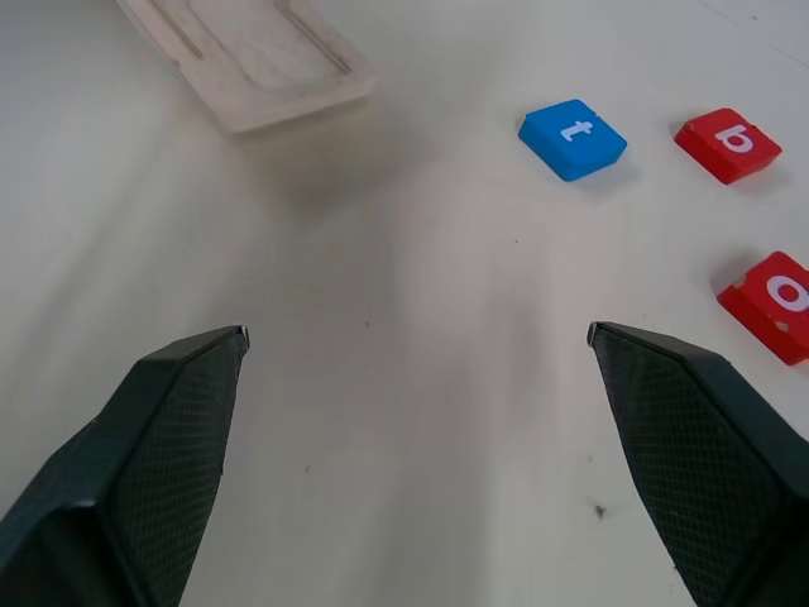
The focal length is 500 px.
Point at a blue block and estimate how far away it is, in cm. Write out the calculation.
Location: (577, 144)
Opposite edges: (542, 109), (601, 167)
Size in the image = √((601 − 542)² + (167 − 109)²) = 83 px
True size ≈ 3.4 cm
Distance from the camera = focal length × true size / size in the image = 500 × 3.4 / 83 = 20.5 cm
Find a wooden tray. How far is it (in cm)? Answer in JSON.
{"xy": [266, 62], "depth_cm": 21.3}
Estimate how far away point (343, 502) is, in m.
0.12
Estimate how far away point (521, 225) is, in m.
0.18
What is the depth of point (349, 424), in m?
0.14
